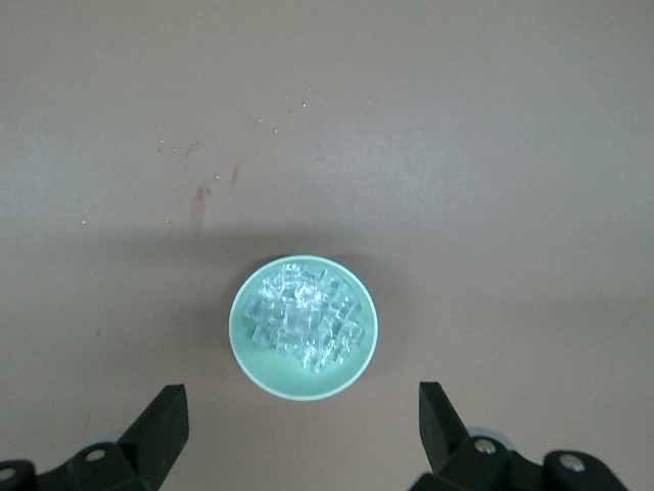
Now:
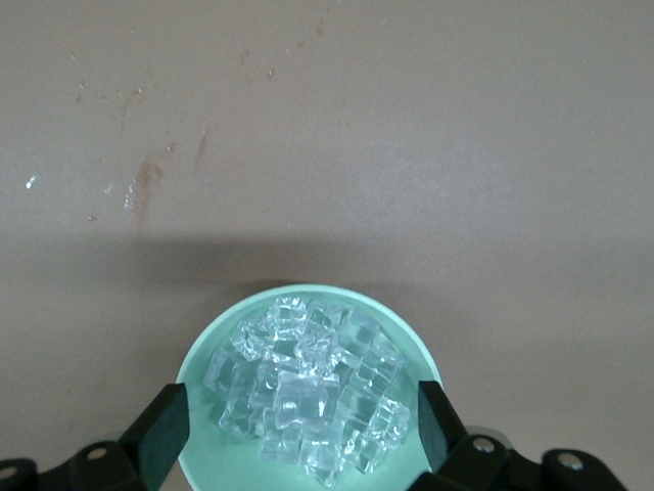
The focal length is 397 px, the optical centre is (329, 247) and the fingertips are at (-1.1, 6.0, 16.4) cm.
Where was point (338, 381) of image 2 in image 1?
[320, 310]
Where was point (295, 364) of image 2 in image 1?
[295, 302]
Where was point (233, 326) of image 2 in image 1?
[259, 281]
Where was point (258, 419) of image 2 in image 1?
[274, 335]
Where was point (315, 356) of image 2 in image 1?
[306, 297]
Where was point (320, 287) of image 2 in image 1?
[308, 257]
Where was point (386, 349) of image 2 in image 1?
[348, 292]
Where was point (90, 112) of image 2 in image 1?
[166, 157]
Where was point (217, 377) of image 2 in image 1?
[251, 311]
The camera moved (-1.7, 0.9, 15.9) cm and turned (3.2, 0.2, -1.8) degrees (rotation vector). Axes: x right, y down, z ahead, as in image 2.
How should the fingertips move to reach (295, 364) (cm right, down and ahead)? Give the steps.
In image 1: (295, 302)
Lens distortion: small
Without the rotation = (295, 302) rotated by (-3.2, -0.2, 1.8) degrees = (291, 324)
Disparity in y = 324 - 364 = -40 px
Pixels from centre = 324 - 247 = 77 px
Depth = (focal length × move down - pixels from centre × move ahead) / disparity = (397 × 0.9 - 77 × 15.9) / (-40) = (357.3 - 1224.3) / (-40) = -867 / (-40) = 21.7 cm
Right of the camera = (x - centre x) × depth / focal length = (295 - 329) × 21.7 / 397 = -1.9 cm
Down from the camera = (y - centre y) × depth / focal length = (364 - 247) × 21.7 / 397 = 6.4 cm
Offset = (right, down, depth) - fingertips = (-1.9, 6.4, 21.7) - (-1.1, 6.0, 16.4) = (-0.8, 0.4, 5.3) cm
Between the fingers? no
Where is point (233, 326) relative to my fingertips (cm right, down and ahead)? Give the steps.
In image 1: (259, 281)
Lens distortion: small
Without the rotation = (259, 281) rotated by (-3.2, -0.2, 1.8) degrees = (256, 301)
Disparity in y = 301 - 326 = -25 px
Pixels from centre = 301 - 247 = 54 px
Depth = (focal length × move down - pixels from centre × move ahead) / disparity = (397 × 0.9 - 54 × 15.9) / (-25) = (357.3 - 858.6) / (-25) = -501.3 / (-25) = 20.1 cm
Right of the camera = (x - centre x) × depth / focal length = (233 - 329) × 20.1 / 397 = -4.9 cm
Down from the camera = (y - centre y) × depth / focal length = (326 - 247) × 20.1 / 397 = 4.0 cm
Offset = (right, down, depth) - fingertips = (-4.9, 4.0, 20.1) - (-1.1, 6.0, 16.4) = (-3.8, -2.0, 3.7) cm
Between the fingers? no
